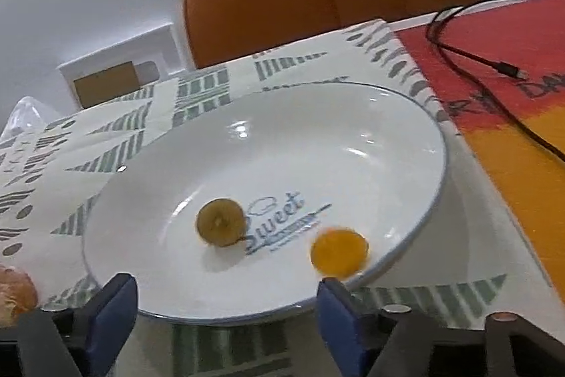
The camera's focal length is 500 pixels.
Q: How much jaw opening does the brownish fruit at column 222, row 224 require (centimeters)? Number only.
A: 2.7
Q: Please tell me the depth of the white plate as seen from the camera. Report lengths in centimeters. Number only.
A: 31.7
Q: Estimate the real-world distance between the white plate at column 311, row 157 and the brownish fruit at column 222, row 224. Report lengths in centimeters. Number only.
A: 8.2
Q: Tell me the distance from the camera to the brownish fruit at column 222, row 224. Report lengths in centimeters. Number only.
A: 27.1
